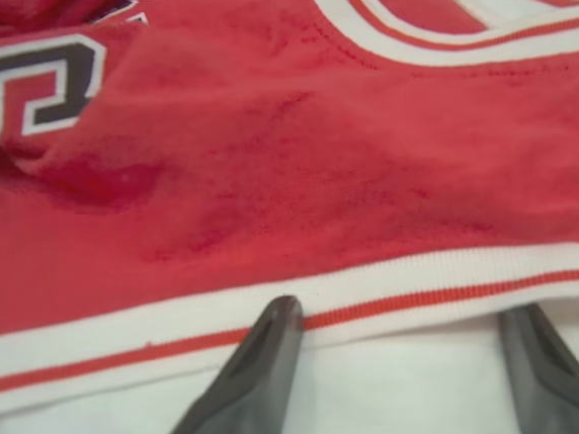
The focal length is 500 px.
[request] How far off is the red-and-white striped hem near (391, 297) from whoever took this picture?
[reply] 4.0 inches
[request] What is the distance between the camera and the point at (262, 188)?
[reply] 5.0 inches
[request] How far into the scene is the point at (75, 300), counting from the camera?
[reply] 4.9 inches
[request] So is the point at (568, 236) further from the camera than 1.6 inches, would you say? Answer yes or no.
[reply] yes
[request] Who's farther from the camera here, the point at (473, 265) or the point at (322, 159)?
[reply] the point at (322, 159)
